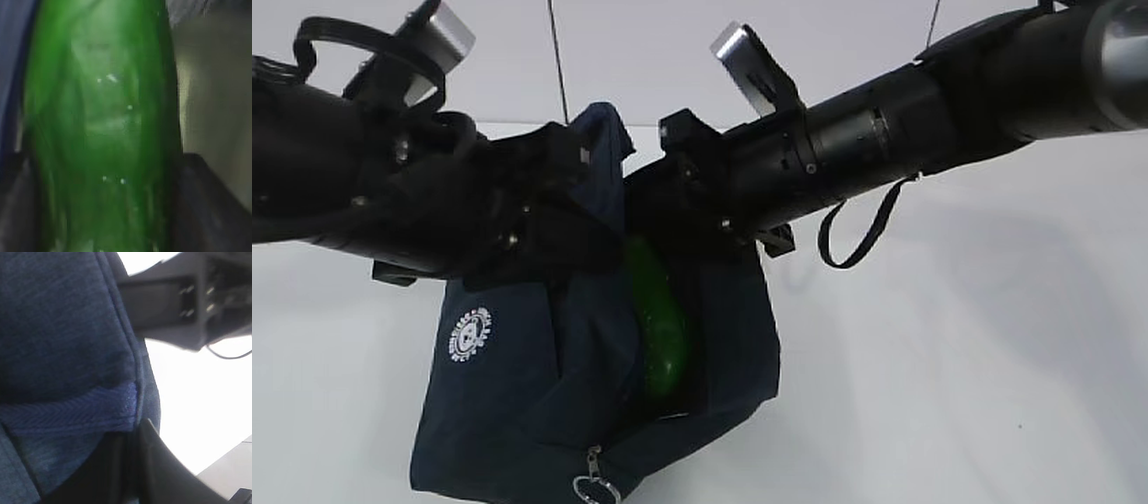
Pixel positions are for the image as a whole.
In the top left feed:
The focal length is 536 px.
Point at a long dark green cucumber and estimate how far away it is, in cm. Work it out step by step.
Pixel: (101, 151)
Edge pixels: (25, 139), (180, 138)
Size in pixels = √((180 − 25)² + (139 − 138)²) = 155 px
Physical size ≈ 3.2 cm
Depth = focal length × physical size / size in pixels = 536 × 3.2 / 155 = 11.1 cm
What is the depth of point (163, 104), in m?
0.11
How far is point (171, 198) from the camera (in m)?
0.11
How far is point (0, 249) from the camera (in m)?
0.08
